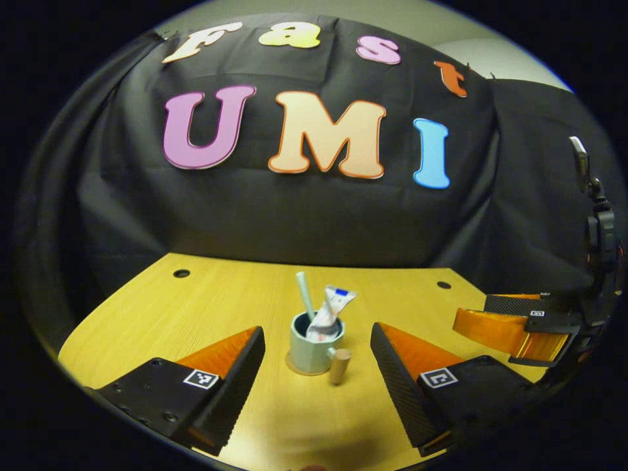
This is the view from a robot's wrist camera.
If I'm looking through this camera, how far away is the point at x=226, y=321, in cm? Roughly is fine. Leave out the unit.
37

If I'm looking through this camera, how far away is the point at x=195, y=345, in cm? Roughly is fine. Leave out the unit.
28

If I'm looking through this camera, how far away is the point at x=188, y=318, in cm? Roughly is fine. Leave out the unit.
34

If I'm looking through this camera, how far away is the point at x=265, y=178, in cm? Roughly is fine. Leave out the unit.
57

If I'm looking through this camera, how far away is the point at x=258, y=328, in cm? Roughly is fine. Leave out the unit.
13

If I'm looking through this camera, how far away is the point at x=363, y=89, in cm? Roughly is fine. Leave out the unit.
51

